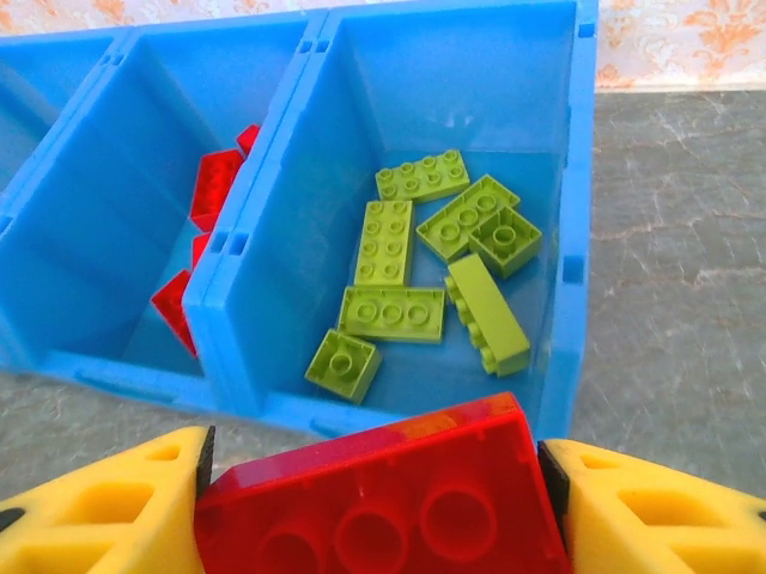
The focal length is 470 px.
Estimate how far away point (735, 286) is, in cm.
26.4
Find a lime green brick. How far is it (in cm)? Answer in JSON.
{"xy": [432, 178], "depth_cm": 33.0}
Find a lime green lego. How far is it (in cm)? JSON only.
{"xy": [496, 334], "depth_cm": 24.6}
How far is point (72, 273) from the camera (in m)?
0.291
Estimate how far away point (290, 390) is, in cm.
25.5
